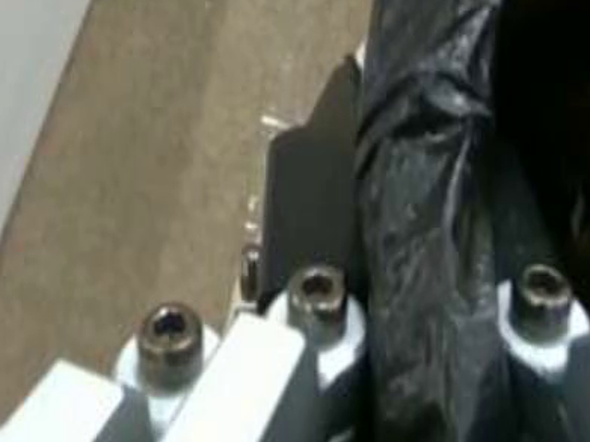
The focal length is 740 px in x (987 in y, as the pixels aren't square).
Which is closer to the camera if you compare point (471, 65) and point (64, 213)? Pretty sure it's point (471, 65).
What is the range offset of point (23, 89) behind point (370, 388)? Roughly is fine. Just about 55cm.
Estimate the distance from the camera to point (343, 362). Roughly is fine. Its depth is about 9cm.
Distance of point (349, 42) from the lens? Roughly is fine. 73cm.
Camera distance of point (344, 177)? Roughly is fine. The camera is 11cm from point (344, 177).
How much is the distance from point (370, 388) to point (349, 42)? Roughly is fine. About 66cm, straight-line.
